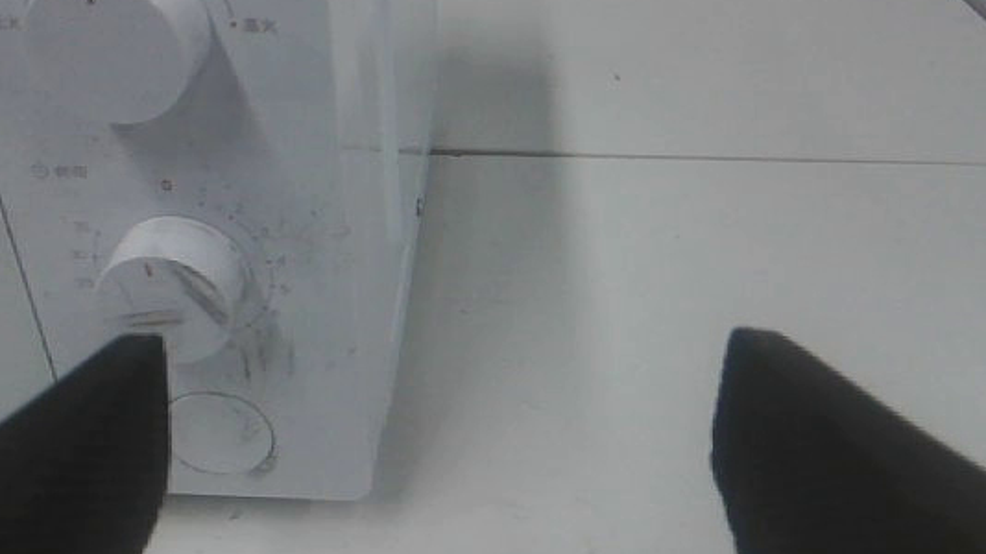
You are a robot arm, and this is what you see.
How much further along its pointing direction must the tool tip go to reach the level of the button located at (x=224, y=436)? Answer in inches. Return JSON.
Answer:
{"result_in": 5}
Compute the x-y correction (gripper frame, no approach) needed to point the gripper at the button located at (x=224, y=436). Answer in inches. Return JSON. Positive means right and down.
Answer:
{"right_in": -3, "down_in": 4}
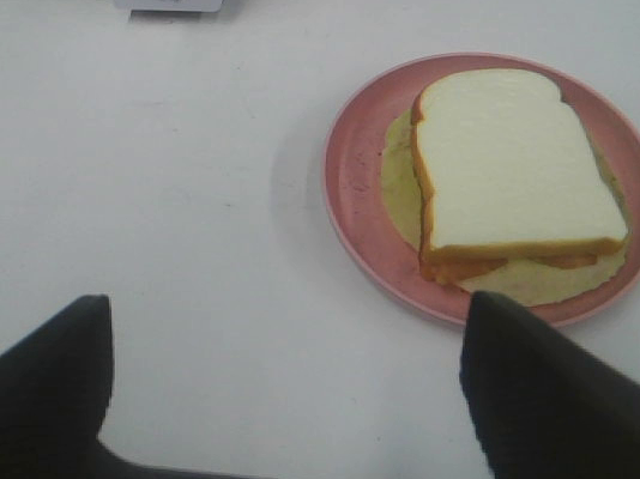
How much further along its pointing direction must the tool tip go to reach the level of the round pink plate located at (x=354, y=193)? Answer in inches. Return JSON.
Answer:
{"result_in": 10}
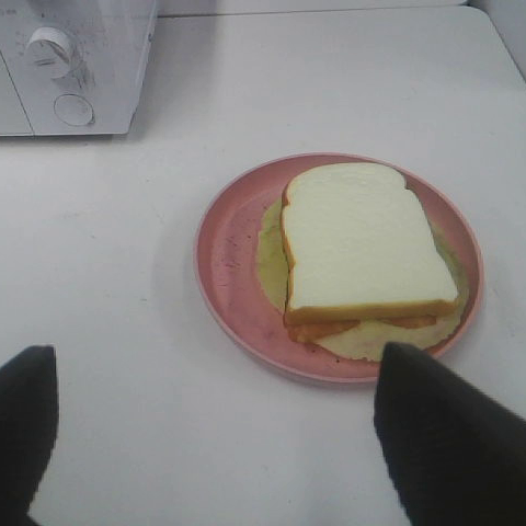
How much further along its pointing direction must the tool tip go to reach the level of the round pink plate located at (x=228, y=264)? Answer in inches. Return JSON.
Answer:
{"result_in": 12}
